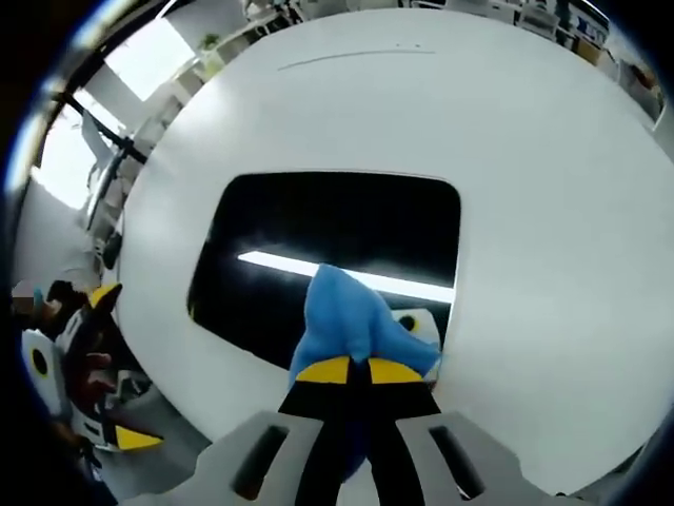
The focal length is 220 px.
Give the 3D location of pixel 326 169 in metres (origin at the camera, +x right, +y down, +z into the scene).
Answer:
(-0.019, -0.077, 0.182)

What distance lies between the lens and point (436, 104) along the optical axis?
0.183 m

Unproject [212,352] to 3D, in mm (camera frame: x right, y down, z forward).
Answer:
(-127, 87, 164)

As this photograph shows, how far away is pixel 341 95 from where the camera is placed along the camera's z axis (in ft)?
0.725

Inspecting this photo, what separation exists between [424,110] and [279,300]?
0.227 meters

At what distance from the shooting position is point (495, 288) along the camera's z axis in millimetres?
125

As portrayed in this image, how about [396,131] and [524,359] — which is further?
[396,131]

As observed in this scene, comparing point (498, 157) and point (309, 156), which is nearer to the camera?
point (498, 157)

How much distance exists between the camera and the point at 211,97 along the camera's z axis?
1.255 ft

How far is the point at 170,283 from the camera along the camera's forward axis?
0.672 ft

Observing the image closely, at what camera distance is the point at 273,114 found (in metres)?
0.244

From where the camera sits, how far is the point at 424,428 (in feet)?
0.170

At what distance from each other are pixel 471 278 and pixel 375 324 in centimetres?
7.2

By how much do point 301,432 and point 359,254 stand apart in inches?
4.53

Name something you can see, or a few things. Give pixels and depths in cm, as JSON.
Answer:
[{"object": "blue cloth", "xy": [353, 323], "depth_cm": 11.5}]

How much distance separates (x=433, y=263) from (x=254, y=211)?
15.6 centimetres

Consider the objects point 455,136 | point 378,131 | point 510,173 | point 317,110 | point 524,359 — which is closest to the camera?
point 524,359

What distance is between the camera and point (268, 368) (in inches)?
5.79
